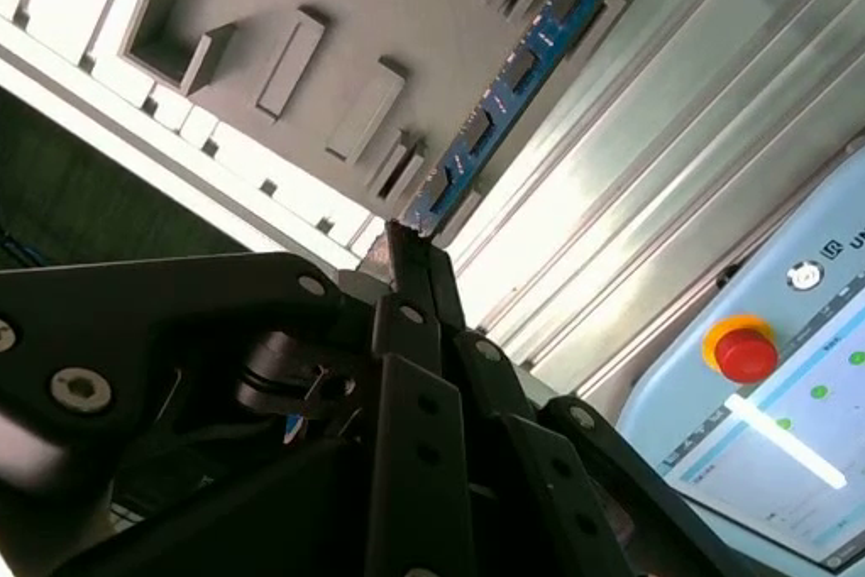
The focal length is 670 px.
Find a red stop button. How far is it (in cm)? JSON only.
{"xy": [745, 354], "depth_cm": 35.2}
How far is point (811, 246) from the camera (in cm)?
33.9
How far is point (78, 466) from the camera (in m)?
0.070
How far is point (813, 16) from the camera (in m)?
0.319
